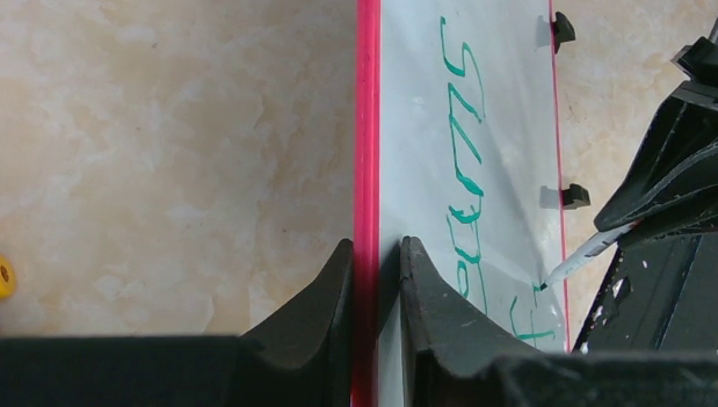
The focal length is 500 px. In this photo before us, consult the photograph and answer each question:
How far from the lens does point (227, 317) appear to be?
0.35m

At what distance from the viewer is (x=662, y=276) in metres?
0.42

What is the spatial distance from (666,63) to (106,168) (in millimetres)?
497

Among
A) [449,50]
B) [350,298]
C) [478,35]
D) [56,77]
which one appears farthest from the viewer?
[56,77]

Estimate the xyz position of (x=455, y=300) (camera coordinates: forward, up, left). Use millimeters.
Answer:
(98, -19, -19)

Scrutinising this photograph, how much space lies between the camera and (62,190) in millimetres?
337

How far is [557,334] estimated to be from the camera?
1.115 ft

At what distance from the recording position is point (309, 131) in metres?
0.38

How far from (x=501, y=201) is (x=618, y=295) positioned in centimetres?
23.9

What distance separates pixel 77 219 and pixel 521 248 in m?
0.28

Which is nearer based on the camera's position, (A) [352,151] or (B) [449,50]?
(B) [449,50]

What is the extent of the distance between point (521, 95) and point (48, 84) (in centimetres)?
31.5

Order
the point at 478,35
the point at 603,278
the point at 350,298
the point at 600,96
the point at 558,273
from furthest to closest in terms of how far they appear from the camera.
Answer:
the point at 600,96, the point at 603,278, the point at 558,273, the point at 478,35, the point at 350,298

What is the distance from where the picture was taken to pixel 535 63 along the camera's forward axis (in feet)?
1.13

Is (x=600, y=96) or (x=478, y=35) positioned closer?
(x=478, y=35)

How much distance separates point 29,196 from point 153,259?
0.289ft

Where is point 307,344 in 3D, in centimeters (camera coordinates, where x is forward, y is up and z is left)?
(7.5, -2.1, 0.8)

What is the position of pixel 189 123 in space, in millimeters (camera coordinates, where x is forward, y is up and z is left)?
(361, 57, 121)

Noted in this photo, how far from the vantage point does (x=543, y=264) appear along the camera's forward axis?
0.32m

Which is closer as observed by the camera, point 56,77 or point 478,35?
point 478,35

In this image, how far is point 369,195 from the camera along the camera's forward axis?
0.14 metres

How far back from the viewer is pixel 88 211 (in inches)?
13.34

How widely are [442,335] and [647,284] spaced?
0.42m
